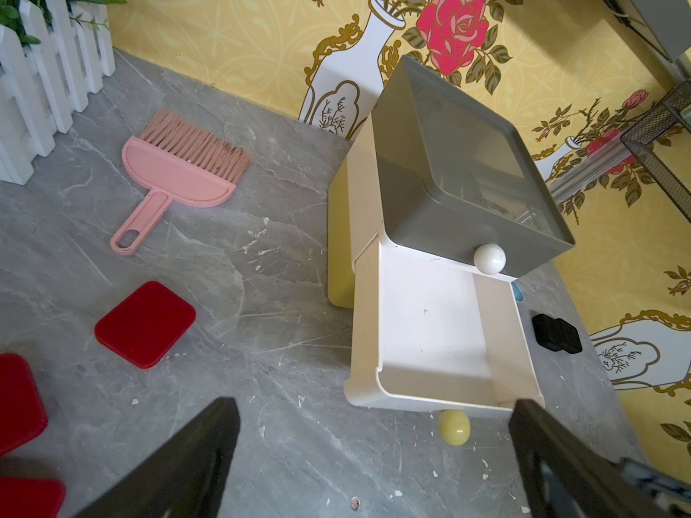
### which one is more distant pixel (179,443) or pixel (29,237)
pixel (29,237)

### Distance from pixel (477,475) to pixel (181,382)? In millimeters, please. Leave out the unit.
358

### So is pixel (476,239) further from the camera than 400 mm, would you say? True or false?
False.

